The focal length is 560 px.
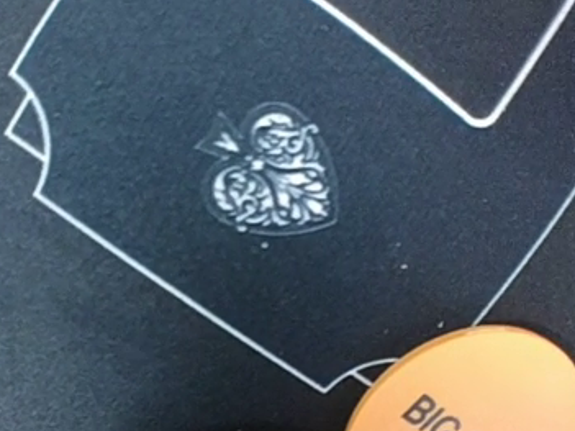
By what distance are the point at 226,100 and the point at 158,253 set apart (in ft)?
0.085

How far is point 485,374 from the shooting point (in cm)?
9.2

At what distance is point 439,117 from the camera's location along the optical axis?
8.5 centimetres

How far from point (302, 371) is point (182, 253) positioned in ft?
0.093

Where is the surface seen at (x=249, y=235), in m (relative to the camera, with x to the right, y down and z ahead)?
(-0.006, 0.003, 0.087)

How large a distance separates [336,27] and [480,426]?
73mm

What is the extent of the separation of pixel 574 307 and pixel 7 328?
4.00 inches

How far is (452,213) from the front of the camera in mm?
88

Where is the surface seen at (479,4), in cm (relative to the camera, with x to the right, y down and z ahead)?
(3.1, -3.3, 8.1)

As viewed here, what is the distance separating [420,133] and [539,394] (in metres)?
0.053

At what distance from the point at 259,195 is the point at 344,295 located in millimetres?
21

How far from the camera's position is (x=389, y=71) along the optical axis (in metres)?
0.083

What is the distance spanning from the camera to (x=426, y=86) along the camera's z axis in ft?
0.275

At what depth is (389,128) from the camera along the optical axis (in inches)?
3.34

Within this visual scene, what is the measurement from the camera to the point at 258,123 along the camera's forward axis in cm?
8.3

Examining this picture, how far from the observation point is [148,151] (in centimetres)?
8.3

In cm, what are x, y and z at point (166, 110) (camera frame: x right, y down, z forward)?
(-1.8, -1.6, 8.2)

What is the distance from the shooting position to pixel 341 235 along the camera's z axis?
0.088 metres
